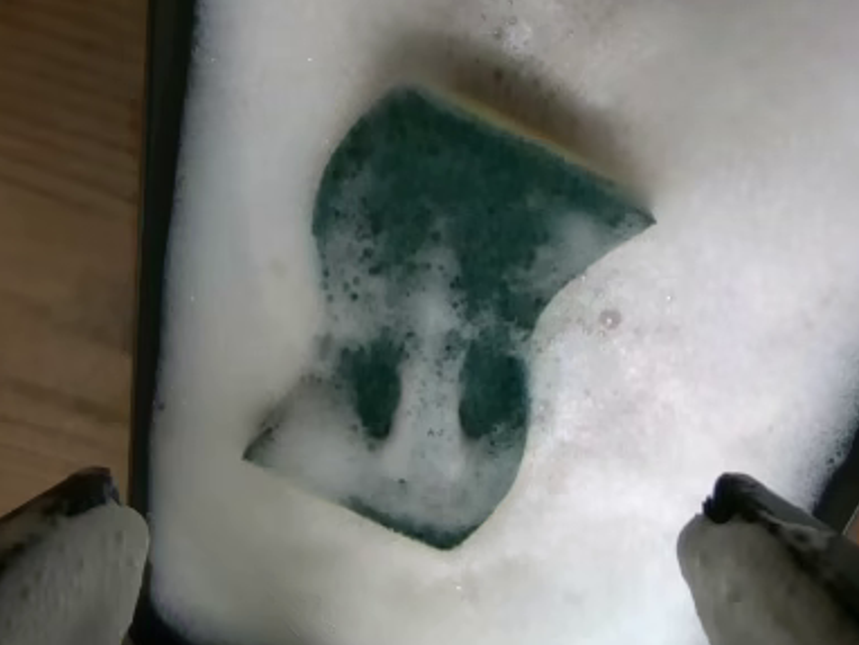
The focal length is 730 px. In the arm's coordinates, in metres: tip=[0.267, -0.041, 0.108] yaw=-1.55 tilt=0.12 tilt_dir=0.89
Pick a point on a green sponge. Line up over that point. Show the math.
Green sponge: pixel (453, 306)
Going straight down, the gripper lands at: (445, 240)
Gap right in the picture: about 0.003 m
Gap up in the picture: about -0.019 m
Picture right, in the arm's axes = (cos(yaw), sin(yaw)) = (cos(-1.55), sin(-1.55)) = (0.021, -1.000)
Picture up, in the arm's axes = (-sin(yaw), cos(yaw)) = (1.000, 0.021)
Move = gap right * picture right + gap up * picture up = 0.003 * (0.021, -1.000) + (-0.019) * (1.000, 0.021) = (-0.019, -0.003) m
New position = tip + move = (0.267, -0.041) + (-0.019, -0.003) = (0.248, -0.044) m
Distance to move = sqrt((-0.019)^2 + (-0.003)^2) = 0.019 m
Lined up already (within 0.02 m)? 0.019 < 0.02, so yes
